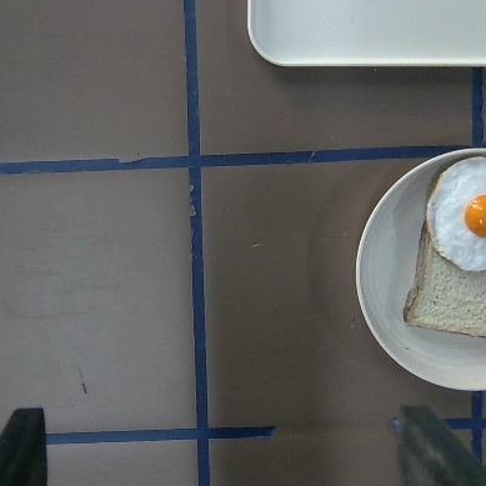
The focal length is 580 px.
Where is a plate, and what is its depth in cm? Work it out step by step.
Position in the image: (452, 361)
Opposite edges: (462, 150), (462, 389)
Size in pixels = 389 − 150 = 239 px
Physical size ≈ 19.9 cm
Distance from the camera = focal length × physical size ÷ size in pixels = 580 × 19.9 ÷ 239 = 48.3 cm
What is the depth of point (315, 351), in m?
0.50
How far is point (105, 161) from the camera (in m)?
0.49
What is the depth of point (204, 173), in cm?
49.1
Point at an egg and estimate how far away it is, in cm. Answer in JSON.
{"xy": [484, 205], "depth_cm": 46.0}
